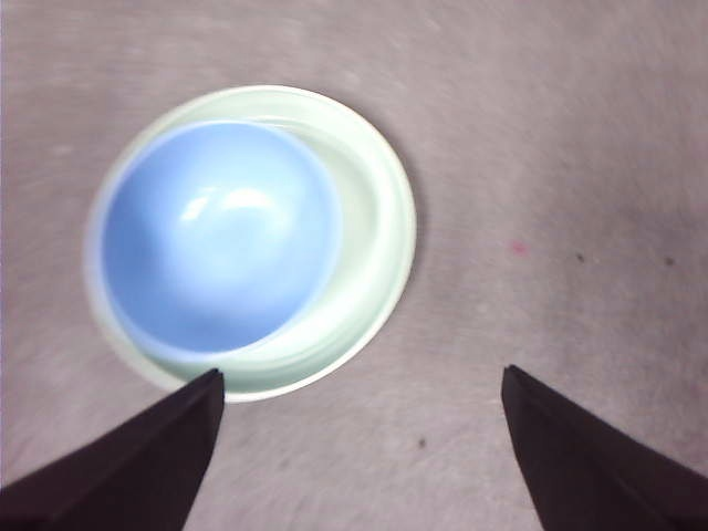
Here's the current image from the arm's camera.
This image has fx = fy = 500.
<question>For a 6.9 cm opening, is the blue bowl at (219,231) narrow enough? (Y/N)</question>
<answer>N</answer>
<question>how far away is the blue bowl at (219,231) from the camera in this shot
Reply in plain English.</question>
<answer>The blue bowl at (219,231) sits 33.6 cm from the camera.</answer>
